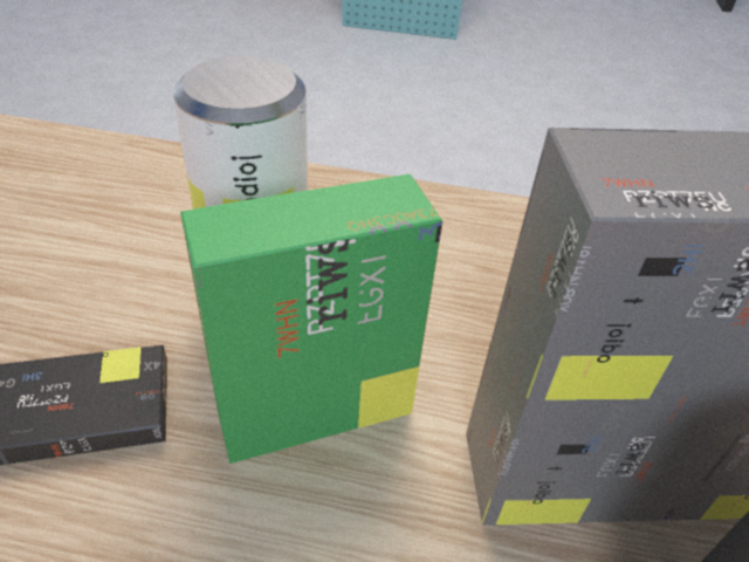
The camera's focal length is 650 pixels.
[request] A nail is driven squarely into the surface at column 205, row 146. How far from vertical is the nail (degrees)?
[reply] Around 90 degrees.
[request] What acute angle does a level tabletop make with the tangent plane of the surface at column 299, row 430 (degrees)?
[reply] Around 90 degrees.
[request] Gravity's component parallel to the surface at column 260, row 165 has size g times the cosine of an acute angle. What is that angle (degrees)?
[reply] Around 0 degrees.
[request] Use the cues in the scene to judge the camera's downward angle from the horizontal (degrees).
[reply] Around 43 degrees.
